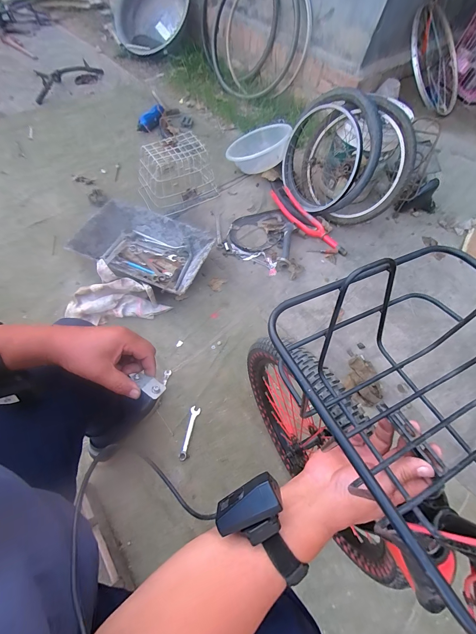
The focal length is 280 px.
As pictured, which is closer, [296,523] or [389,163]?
[296,523]

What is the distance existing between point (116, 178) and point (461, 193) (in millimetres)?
1771

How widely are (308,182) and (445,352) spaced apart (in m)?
0.91

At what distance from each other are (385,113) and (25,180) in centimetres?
159.5

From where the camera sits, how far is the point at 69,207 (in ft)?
3.93

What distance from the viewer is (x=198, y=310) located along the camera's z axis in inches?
41.11

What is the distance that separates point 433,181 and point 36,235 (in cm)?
171.7

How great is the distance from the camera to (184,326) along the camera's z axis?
1.00 meters

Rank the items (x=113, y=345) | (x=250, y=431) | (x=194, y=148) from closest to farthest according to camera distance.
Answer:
(x=113, y=345)
(x=250, y=431)
(x=194, y=148)

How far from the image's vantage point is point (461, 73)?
1686 mm

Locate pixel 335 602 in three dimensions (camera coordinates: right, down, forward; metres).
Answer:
(0.239, 0.710, 0.678)

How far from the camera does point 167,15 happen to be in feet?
5.95

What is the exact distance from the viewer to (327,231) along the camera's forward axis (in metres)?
1.30

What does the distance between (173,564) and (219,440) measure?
0.55 meters

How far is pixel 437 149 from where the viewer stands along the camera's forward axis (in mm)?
1516

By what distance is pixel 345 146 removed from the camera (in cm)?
120.0

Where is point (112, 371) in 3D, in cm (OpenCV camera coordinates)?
(-16.0, 7.0, 34.5)

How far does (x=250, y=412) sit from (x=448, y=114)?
2.04 meters

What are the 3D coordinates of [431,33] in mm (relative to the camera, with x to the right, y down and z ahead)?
(1040, -1532, 1538)

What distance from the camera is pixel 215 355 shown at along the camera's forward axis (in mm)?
960

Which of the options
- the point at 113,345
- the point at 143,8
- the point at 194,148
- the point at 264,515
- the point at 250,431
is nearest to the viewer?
the point at 264,515
